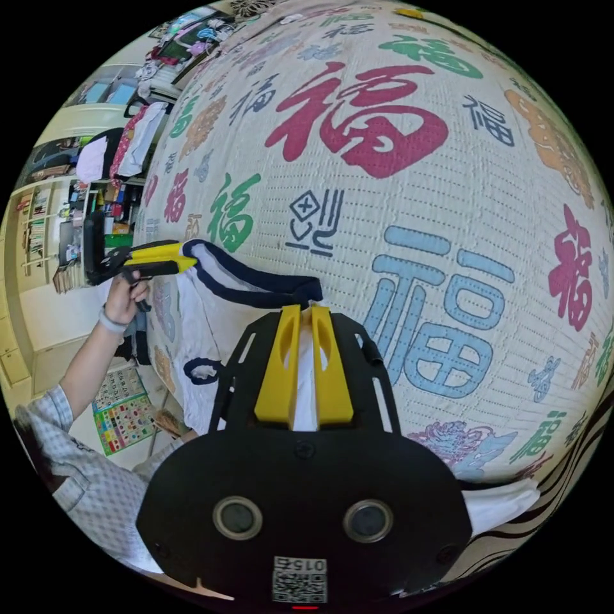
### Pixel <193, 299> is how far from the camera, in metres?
0.259 metres

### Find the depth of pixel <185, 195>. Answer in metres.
0.250 metres

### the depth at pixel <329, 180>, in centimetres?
13.4 centimetres

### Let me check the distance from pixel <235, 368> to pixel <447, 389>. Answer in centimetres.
16.9 centimetres

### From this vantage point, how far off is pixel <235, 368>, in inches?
3.0 inches

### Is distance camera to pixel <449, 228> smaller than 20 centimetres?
yes

